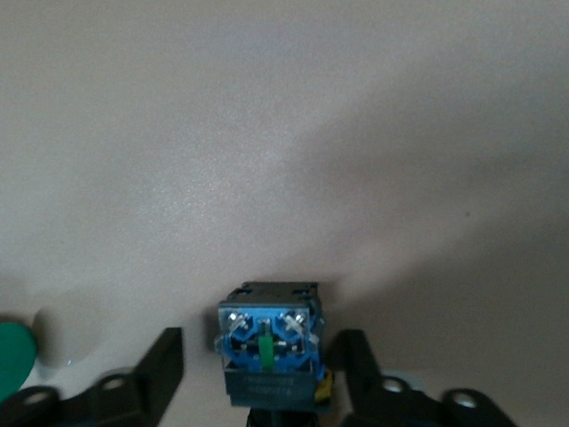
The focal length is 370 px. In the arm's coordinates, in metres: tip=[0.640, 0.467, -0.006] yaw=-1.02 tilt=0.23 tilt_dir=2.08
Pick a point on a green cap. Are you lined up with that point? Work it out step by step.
Green cap: at (9, 344)
Going straight down, the gripper lands at: (267, 344)
Error right in the picture ~ -0.114 m
Error up in the picture ~ 0.000 m
Picture right, in the arm's axes = (cos(yaw), sin(yaw)) = (cos(-1.02), sin(-1.02)) = (0.523, -0.852)
Picture up, in the arm's axes = (-sin(yaw), cos(yaw)) = (0.852, 0.523)
Move = error right * picture right + error up * picture up = -0.114 * (0.523, -0.852) + 0.000 * (0.852, 0.523) = (-0.060, 0.097) m
New position = tip + move = (0.640, 0.467) + (-0.060, 0.097) = (0.580, 0.564) m
Length of the move = sqrt((-0.060)**2 + 0.097**2) = 0.114 m
Lined up (within 0.02 m)? 0.114 >= 0.02, so no
